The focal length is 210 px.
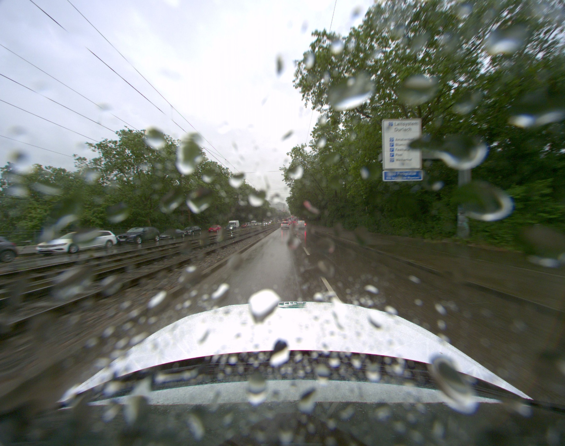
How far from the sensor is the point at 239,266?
24.3 ft

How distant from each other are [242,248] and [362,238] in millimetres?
9031

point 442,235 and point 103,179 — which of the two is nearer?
point 442,235

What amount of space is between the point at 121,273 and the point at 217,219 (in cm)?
5872

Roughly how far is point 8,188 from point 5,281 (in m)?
56.9

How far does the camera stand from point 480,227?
9.73 meters

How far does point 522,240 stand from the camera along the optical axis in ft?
27.3

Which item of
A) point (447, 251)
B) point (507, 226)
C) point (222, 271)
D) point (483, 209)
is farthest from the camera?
point (447, 251)

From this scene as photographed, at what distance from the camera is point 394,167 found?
1057 cm

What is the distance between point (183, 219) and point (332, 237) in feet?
119

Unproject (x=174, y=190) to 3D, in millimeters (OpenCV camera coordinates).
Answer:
(-16742, -4603, 31577)

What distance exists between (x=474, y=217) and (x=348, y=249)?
5.96 m

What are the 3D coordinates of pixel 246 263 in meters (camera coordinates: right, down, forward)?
(-1.46, 1.51, 7.69)

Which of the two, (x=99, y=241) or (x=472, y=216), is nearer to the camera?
(x=472, y=216)

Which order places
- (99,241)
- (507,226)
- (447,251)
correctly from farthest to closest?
(99,241) → (447,251) → (507,226)

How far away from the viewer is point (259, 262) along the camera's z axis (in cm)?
777

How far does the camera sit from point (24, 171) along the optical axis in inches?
1581

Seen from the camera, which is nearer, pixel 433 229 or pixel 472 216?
pixel 472 216

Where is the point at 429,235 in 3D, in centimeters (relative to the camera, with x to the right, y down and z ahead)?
(864, 80, 1281)

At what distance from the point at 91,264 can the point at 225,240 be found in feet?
33.3

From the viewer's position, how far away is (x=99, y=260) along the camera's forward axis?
9230mm

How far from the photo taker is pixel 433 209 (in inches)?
509

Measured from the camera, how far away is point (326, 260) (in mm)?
8058
